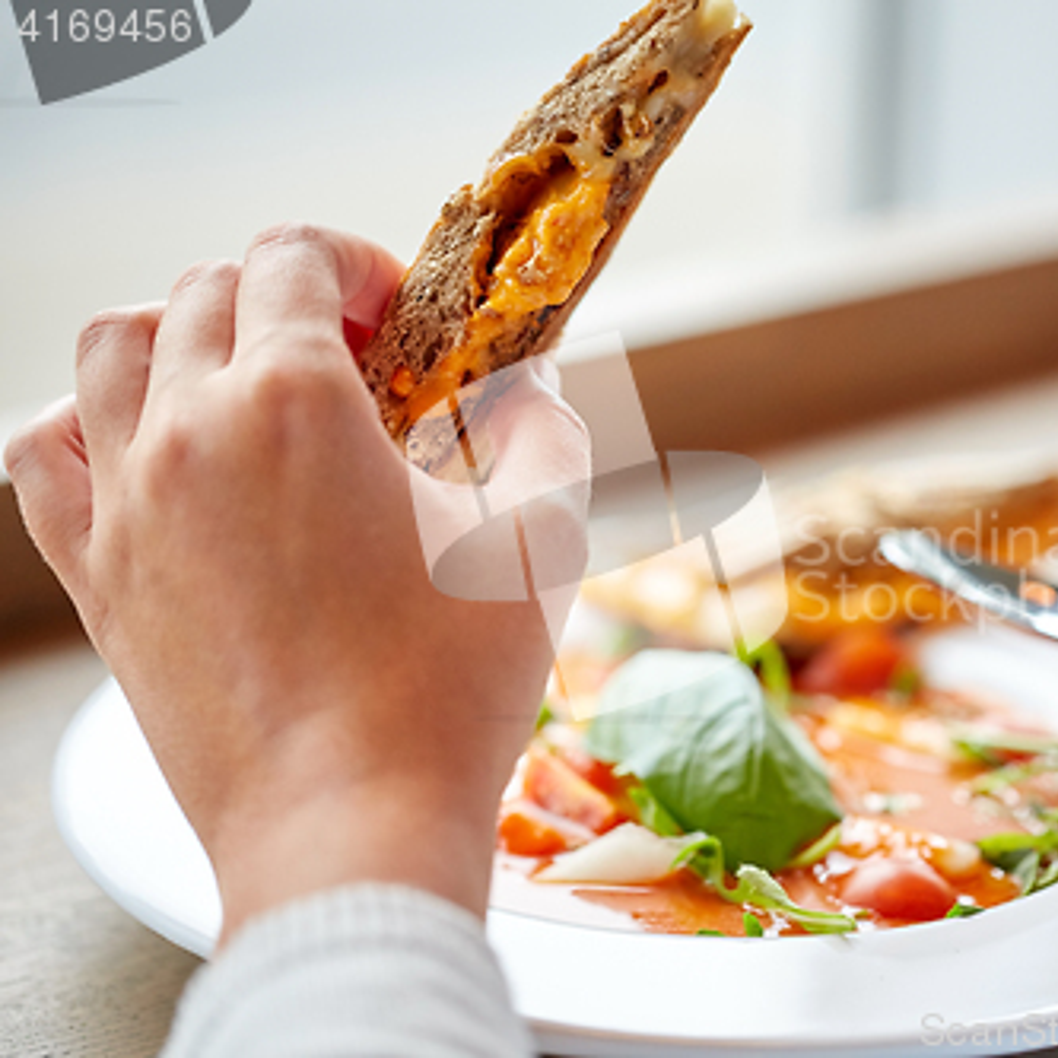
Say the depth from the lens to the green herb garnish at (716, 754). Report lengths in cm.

about 39.5 cm

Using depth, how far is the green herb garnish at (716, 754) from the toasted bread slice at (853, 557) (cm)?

about 13.6 cm

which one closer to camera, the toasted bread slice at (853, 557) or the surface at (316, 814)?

the surface at (316, 814)

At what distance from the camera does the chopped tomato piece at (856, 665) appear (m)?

about 0.482 m

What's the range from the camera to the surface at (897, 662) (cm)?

about 48.8 cm

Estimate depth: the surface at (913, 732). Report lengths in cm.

about 46.1 cm

